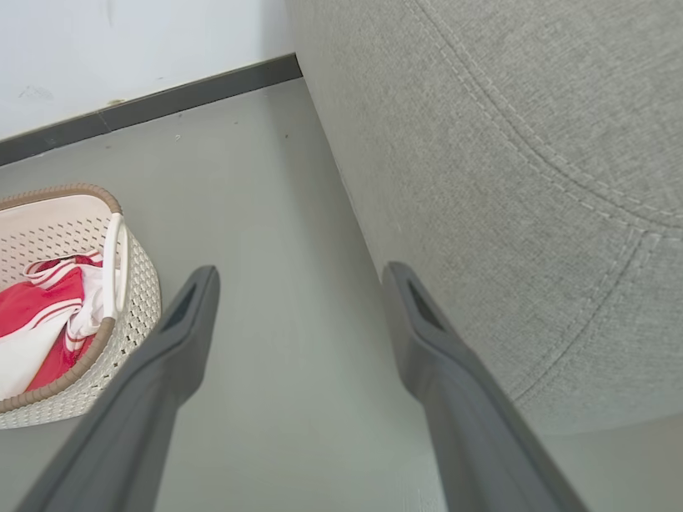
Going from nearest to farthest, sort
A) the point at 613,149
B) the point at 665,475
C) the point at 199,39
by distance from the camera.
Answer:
the point at 613,149 < the point at 665,475 < the point at 199,39

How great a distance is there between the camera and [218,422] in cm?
43.4

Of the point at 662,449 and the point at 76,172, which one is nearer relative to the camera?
the point at 662,449

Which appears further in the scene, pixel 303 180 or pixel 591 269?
pixel 303 180

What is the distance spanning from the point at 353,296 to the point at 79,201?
332 millimetres

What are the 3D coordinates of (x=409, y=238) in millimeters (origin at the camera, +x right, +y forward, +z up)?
(39, 248, 11)

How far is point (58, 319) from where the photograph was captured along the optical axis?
1.347 ft

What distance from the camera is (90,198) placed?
406 mm

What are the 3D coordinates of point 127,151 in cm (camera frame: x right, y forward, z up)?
(-35.8, 64.4, 17.8)

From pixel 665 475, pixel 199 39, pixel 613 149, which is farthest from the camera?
pixel 199 39

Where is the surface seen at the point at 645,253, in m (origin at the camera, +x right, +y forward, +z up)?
(0.109, 0.163, 0.001)

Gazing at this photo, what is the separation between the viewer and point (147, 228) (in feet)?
1.857

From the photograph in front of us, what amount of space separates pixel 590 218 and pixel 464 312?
0.255 feet

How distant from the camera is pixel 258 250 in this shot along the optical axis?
542mm

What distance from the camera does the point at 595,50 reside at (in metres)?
0.173

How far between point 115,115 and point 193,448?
0.546 metres

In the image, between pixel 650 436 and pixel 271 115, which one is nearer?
pixel 650 436

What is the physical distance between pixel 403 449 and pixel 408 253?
0.845ft

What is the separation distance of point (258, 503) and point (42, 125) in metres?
0.664

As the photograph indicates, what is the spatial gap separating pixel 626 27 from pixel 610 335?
0.398 ft

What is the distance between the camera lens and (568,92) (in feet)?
0.566

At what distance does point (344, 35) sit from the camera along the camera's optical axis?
0.287 metres

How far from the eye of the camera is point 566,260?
0.176 meters
